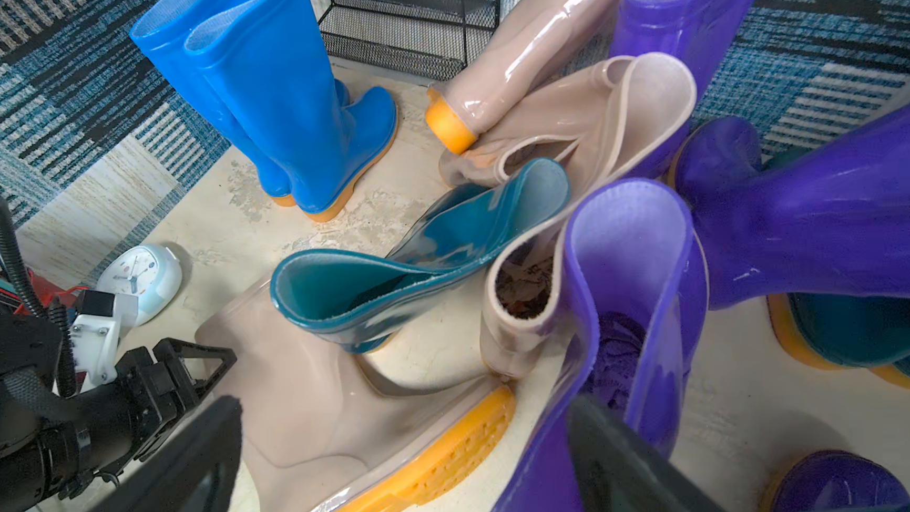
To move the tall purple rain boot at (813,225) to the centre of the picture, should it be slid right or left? left
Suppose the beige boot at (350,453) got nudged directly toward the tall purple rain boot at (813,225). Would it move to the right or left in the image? right
